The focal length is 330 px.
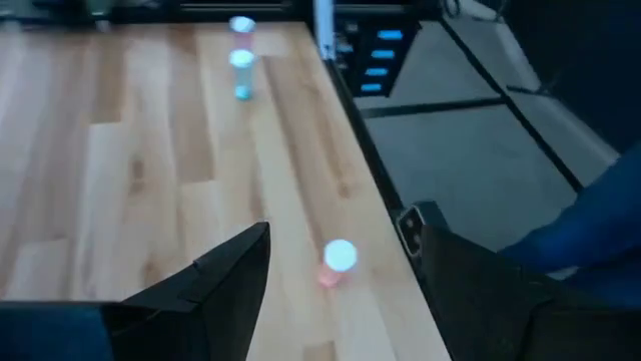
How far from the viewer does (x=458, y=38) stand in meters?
2.237

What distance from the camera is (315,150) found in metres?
0.412

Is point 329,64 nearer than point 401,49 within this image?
Yes

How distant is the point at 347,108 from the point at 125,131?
28.4cm

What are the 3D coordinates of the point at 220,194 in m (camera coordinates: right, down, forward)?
(-0.112, 0.011, 0.356)

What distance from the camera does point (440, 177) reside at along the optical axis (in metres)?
1.489

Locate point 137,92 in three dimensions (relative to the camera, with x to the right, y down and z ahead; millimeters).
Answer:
(-240, -118, 417)

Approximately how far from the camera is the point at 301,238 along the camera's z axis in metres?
0.343

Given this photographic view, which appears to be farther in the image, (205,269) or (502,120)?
(502,120)

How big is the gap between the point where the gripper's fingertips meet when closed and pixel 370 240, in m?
0.252

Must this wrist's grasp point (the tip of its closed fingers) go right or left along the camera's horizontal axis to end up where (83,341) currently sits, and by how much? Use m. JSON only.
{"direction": "left", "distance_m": 0.036}

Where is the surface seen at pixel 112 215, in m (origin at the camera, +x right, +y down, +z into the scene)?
(-0.211, 0.031, 0.323)

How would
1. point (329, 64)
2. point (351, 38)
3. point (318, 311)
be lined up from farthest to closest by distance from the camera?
1. point (351, 38)
2. point (329, 64)
3. point (318, 311)

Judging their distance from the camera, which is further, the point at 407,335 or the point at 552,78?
the point at 552,78

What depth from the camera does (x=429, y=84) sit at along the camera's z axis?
1.877 meters

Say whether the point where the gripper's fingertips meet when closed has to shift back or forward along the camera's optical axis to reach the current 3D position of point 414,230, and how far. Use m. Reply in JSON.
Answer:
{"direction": "forward", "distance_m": 0.218}

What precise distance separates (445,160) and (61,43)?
1.465 metres

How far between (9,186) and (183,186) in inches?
6.51

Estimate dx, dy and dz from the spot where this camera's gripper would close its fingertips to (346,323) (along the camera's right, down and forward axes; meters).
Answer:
(0.012, 0.112, 0.194)

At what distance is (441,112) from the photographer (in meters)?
1.755

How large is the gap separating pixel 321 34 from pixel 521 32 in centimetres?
235.2

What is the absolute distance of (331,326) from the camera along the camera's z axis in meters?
0.300

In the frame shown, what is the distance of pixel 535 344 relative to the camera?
0.060 m

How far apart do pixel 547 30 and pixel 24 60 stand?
2.579 metres

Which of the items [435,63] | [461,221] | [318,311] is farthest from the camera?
[435,63]

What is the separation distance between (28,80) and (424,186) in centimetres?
134.0

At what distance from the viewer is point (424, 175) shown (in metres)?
1.481
